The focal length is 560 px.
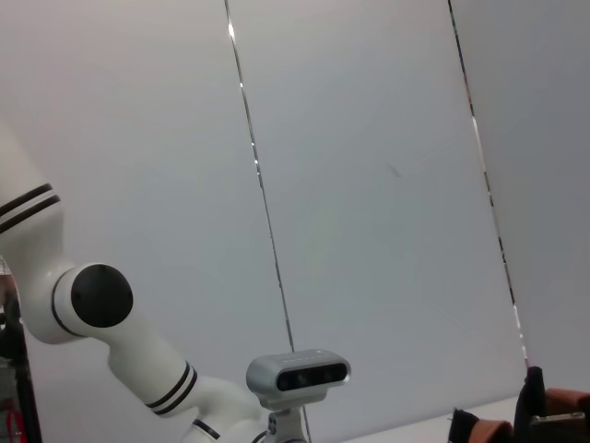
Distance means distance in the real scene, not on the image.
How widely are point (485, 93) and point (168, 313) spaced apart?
2.214 feet

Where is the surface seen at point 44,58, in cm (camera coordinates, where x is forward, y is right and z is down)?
(88.7, -40.4, -25.8)

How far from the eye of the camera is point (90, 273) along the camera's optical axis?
1.795ft

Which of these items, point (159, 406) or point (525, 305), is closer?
point (159, 406)

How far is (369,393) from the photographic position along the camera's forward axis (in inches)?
38.26

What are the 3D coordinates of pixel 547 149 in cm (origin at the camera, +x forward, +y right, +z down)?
(93.4, 40.8, -12.2)

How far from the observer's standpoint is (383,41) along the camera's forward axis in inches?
39.62

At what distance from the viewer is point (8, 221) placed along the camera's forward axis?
53.5 centimetres

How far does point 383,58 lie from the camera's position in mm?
1004

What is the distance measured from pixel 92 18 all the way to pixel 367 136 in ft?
1.62

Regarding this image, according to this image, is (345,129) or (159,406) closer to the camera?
(159,406)

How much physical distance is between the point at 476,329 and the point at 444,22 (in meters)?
0.56

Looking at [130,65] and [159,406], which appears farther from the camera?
[130,65]

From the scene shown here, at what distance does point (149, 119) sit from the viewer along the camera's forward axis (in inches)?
36.16

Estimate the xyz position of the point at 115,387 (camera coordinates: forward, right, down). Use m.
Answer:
(0.882, -0.291, 0.258)

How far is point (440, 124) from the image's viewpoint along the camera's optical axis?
40.20 inches

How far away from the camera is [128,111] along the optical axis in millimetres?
912

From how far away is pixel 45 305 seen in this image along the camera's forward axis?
1.807ft

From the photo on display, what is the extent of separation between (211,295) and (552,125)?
0.62m

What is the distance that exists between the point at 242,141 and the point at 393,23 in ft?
1.15

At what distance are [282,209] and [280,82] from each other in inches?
8.59
